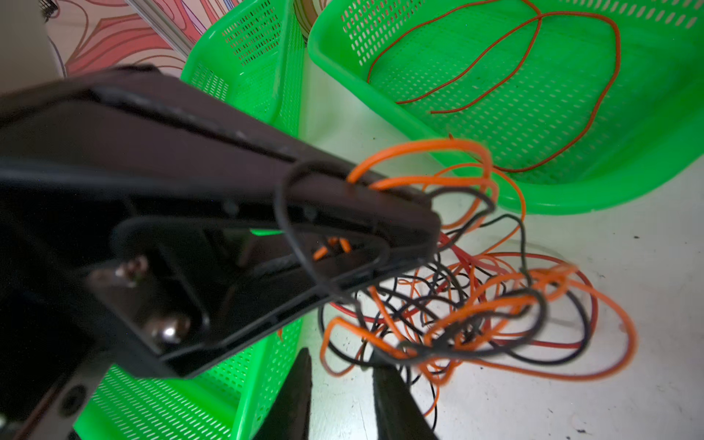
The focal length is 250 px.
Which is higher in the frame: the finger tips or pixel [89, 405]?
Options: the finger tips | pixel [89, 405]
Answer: the finger tips
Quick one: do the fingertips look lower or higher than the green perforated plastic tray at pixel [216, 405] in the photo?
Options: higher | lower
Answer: higher
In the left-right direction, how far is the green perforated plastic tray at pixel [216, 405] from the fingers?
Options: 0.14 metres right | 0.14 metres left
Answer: 0.14 metres left
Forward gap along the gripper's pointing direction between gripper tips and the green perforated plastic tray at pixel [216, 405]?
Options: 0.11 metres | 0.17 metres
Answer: 0.11 metres
